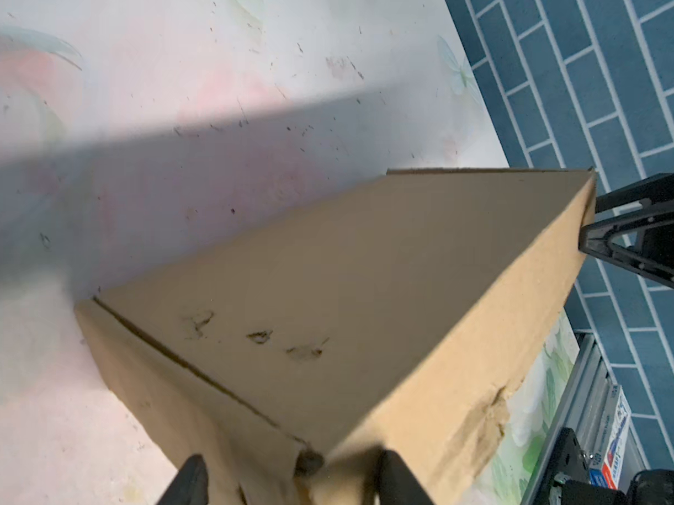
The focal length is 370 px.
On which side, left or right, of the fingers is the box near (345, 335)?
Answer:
right
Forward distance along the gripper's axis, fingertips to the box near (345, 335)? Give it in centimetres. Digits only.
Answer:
3.4
